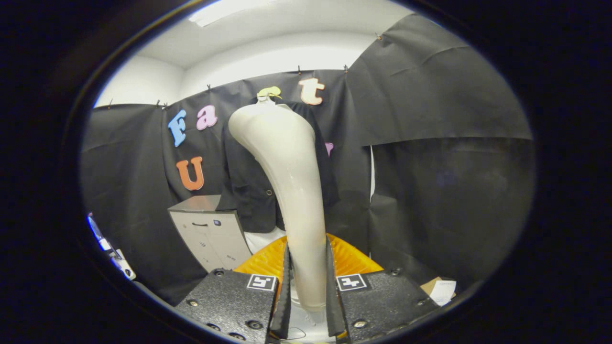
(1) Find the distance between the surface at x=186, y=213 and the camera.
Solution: 22.8 inches.
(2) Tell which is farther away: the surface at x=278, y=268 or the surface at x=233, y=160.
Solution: The surface at x=233, y=160.
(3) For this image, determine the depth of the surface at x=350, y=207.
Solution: 44.3 inches.
